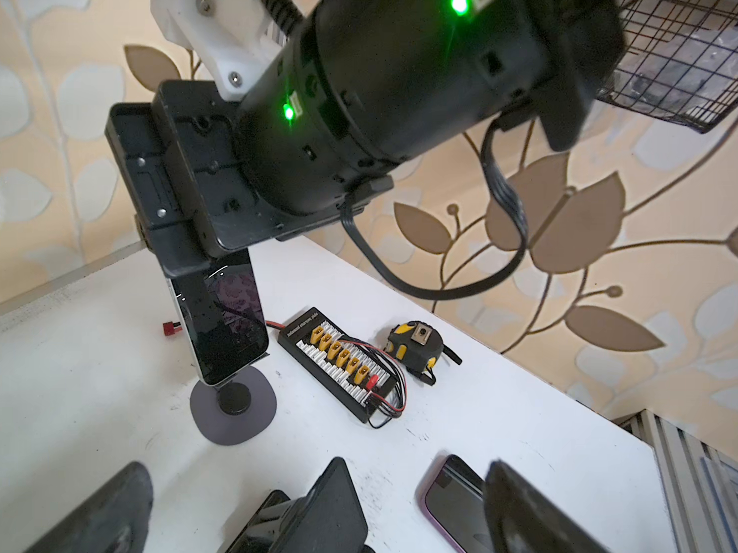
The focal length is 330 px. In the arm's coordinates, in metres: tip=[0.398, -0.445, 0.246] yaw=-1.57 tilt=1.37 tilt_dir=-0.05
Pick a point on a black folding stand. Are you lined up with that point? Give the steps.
Black folding stand: at (308, 535)
Where the gripper would land if lowered vertically: below the picture
Error right in the picture ≈ 0.020 m
Error up in the picture ≈ 0.022 m
Picture right, in the arm's axes = (cos(yaw), sin(yaw)) = (cos(-1.57), sin(-1.57)) = (0.001, -1.000)
Picture up, in the arm's axes = (-sin(yaw), cos(yaw)) = (1.000, 0.001)
Move = error right × picture right + error up × picture up = 0.020 × (0.001, -1.000) + 0.022 × (1.000, 0.001) = (0.022, -0.020) m
New position = tip + move = (0.398, -0.445) + (0.022, -0.020) = (0.420, -0.465) m
Distance to move = √(0.022² + (-0.020)²) = 0.030 m
Lined up (within 0.02 m)? 0.030 ≥ 0.02, so no
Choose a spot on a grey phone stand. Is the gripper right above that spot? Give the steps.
Grey phone stand: at (241, 425)
Where the gripper would land if lowered vertically: below the picture
Error right in the picture ≈ -0.026 m
Error up in the picture ≈ 0.139 m
Picture right, in the arm's axes = (cos(yaw), sin(yaw)) = (cos(-1.57), sin(-1.57)) = (0.001, -1.000)
Picture up, in the arm's axes = (-sin(yaw), cos(yaw)) = (1.000, 0.001)
Move = error right × picture right + error up × picture up = -0.026 × (0.001, -1.000) + 0.139 × (1.000, 0.001) = (0.139, 0.026) m
New position = tip + move = (0.398, -0.445) + (0.139, 0.026) = (0.537, -0.419) m
Distance to move = √(0.139² + 0.026²) = 0.141 m
Lined up (within 0.02 m)? 0.141 ≥ 0.02, so no
